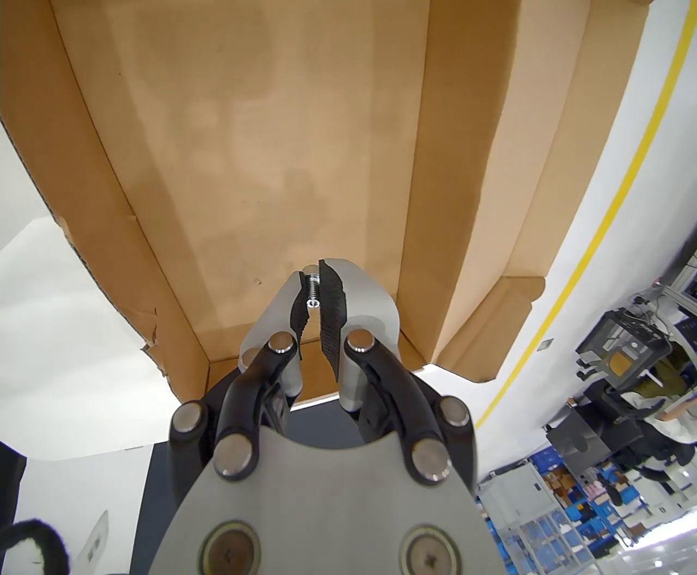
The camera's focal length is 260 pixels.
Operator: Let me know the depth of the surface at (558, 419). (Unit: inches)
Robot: 132.7 inches.
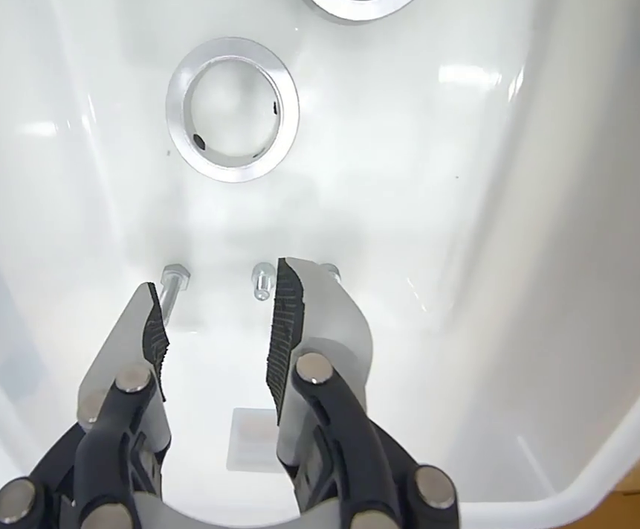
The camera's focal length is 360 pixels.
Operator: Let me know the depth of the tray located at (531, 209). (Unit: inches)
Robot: 7.0 inches.
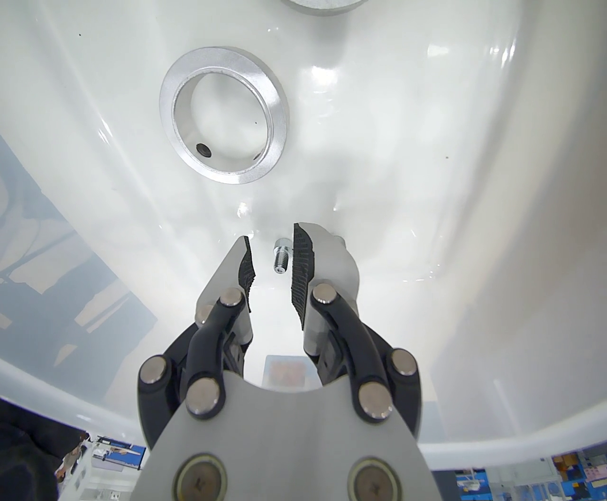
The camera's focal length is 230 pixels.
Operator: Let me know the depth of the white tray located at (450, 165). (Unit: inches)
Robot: 4.1 inches.
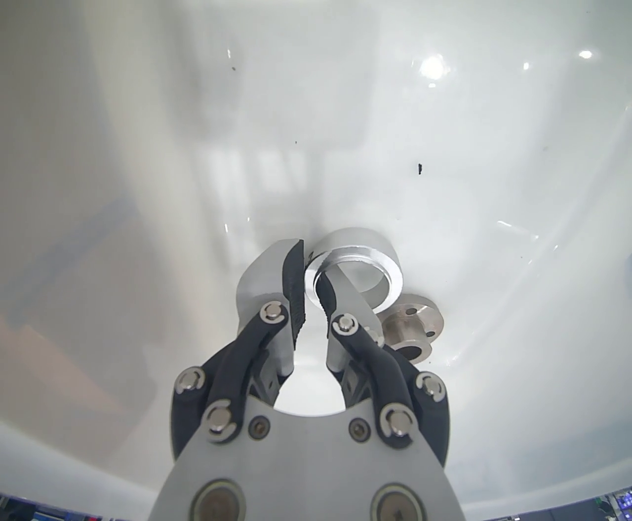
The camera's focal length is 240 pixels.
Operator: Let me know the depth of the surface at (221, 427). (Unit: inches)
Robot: 2.4 inches.
